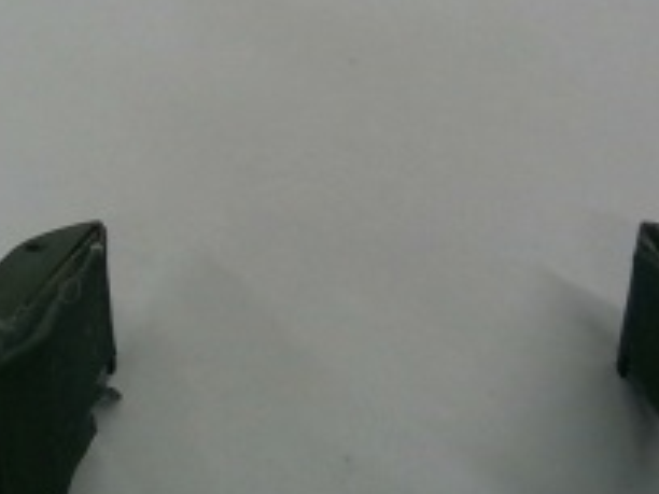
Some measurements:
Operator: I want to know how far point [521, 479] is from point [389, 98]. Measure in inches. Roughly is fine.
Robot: 3 inches
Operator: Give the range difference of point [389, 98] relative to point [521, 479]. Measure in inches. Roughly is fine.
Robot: 1 inch
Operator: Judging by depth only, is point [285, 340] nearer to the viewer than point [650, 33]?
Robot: yes
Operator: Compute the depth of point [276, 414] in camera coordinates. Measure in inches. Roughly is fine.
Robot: 4 inches
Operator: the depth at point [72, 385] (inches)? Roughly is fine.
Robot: 3 inches
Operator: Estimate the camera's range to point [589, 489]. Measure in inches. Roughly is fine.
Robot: 4 inches
